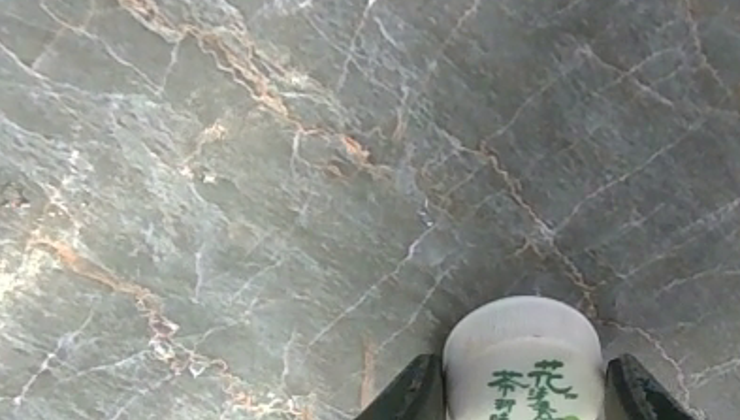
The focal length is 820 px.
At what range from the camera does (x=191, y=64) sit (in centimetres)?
12.6

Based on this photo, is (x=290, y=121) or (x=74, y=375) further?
(x=74, y=375)

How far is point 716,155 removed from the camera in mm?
125

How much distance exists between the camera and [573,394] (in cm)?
14.1

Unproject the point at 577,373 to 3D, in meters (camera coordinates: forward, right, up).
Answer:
(0.139, 0.037, -0.029)

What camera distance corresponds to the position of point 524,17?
0.117m

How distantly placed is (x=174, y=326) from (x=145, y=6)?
57 millimetres

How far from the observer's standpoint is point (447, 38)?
0.393ft

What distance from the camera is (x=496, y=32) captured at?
119 millimetres

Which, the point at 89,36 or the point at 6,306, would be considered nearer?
the point at 89,36

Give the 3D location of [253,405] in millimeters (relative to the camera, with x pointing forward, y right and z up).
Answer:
(161, -22, -38)

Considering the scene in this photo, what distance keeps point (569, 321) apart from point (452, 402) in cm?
2.6

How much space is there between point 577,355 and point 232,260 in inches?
2.40

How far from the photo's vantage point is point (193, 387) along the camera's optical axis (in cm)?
15.9

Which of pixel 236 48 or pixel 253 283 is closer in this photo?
pixel 236 48

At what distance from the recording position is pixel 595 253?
137 millimetres

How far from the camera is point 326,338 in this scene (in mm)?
151

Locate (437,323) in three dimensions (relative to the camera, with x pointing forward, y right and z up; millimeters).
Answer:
(148, 13, -21)

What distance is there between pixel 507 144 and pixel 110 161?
61 mm

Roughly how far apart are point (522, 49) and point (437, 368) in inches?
2.09

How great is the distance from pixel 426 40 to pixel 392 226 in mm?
33
